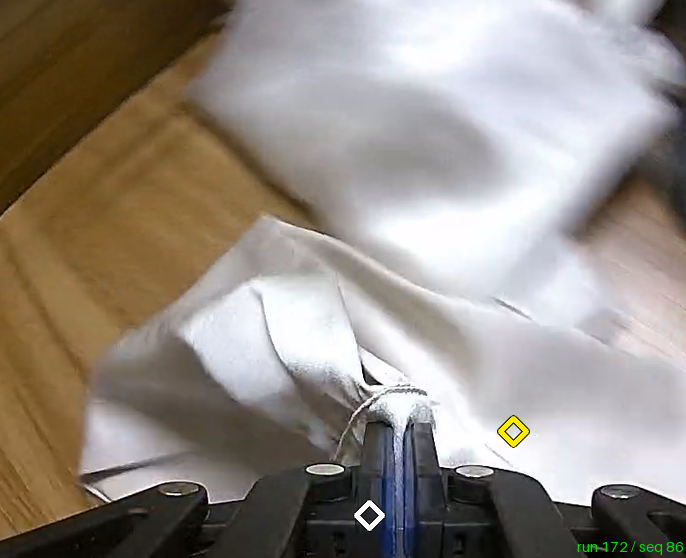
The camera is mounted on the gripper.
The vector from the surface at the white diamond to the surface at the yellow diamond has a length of 18.6 cm.
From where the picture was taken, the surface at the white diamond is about 9.0 cm away.
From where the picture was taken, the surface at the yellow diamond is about 26.2 cm away.
